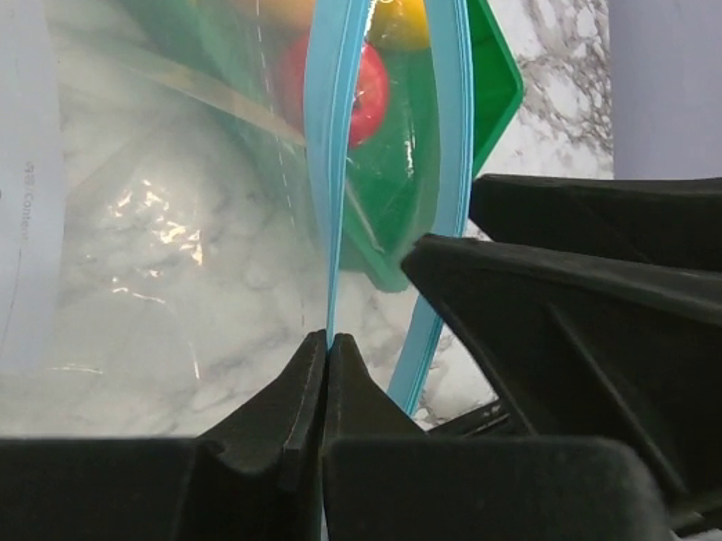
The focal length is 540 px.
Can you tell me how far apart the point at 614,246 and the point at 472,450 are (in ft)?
0.513

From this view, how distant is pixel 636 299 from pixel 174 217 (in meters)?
0.275

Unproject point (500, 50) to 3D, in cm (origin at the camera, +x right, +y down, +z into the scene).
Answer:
(11.7, -18.5, 45.6)

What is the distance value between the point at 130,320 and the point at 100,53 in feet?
0.489

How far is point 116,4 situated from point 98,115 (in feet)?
0.209

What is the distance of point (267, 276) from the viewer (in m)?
0.371

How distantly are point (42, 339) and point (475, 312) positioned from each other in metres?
0.242

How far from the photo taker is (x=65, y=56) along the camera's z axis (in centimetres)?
28.4

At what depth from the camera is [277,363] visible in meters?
0.377

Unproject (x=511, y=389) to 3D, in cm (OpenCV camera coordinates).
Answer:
(3.7, 3.0, 13.5)

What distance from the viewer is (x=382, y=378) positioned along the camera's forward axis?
0.448 m

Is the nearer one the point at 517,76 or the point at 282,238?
the point at 282,238

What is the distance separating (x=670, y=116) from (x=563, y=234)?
686 mm

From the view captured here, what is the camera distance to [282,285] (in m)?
0.379

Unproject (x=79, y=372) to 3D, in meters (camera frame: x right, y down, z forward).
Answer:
(-0.152, 0.055, 0.289)

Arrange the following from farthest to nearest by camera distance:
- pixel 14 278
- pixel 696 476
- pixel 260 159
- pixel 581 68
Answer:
pixel 581 68 > pixel 260 159 > pixel 14 278 > pixel 696 476

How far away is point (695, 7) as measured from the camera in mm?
699

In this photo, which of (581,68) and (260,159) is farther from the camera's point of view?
(581,68)

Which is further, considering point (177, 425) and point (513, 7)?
point (513, 7)

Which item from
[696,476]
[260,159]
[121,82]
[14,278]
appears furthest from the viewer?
[260,159]

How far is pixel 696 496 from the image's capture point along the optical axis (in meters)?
0.114

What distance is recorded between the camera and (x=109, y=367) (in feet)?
0.985

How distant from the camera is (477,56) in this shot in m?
0.467
